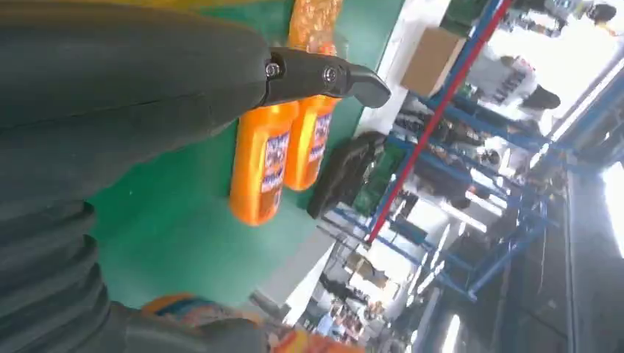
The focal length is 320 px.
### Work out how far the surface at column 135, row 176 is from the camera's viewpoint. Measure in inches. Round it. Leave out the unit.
12

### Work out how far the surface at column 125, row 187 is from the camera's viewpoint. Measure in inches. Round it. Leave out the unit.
12

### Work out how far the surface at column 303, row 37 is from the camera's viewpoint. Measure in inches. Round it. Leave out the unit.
18

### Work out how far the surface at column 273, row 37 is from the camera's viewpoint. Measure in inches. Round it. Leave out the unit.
16

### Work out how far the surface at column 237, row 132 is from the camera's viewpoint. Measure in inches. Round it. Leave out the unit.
17

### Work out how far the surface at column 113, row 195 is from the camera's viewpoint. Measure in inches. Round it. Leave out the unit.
12

